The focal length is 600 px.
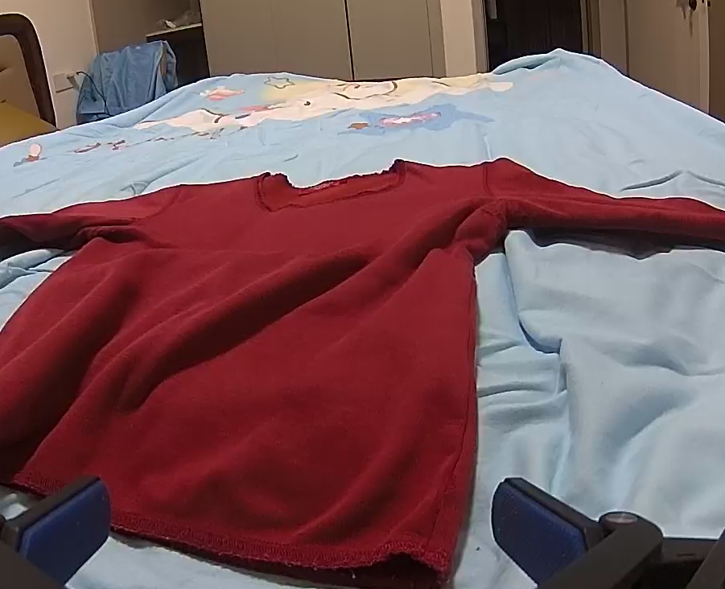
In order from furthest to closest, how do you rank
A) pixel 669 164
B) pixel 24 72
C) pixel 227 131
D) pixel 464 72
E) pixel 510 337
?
pixel 464 72 > pixel 24 72 > pixel 227 131 > pixel 669 164 > pixel 510 337

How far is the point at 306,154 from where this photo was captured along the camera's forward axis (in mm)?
869

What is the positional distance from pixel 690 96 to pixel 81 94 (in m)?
2.920

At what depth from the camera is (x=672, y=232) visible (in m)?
0.441

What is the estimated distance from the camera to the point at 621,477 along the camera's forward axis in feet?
0.716

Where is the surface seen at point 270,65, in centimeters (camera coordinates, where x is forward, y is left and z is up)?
(311.4, 48.5, 127.7)

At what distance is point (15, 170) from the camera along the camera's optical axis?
3.529ft

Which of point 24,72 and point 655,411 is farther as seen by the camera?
point 24,72

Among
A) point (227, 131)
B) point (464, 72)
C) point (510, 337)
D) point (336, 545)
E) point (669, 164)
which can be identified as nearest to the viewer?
point (336, 545)

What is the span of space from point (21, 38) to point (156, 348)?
8.133 ft

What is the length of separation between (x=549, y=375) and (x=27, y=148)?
1.310 metres

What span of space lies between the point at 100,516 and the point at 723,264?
0.454 m

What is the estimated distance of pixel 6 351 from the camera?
32.5 cm

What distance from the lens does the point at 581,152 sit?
0.738 m

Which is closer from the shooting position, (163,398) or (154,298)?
(163,398)

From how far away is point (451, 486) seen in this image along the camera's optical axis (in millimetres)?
219

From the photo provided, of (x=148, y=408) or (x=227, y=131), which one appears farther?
(x=227, y=131)

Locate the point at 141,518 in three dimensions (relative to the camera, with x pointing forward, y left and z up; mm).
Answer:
(225, 92, -94)

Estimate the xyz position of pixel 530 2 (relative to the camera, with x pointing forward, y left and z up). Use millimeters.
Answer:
(3998, -1304, 2210)

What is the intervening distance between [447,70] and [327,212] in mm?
2729

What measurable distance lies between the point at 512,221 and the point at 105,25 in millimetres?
3238

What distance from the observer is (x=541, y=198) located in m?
0.485

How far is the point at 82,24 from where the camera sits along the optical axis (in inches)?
106.53
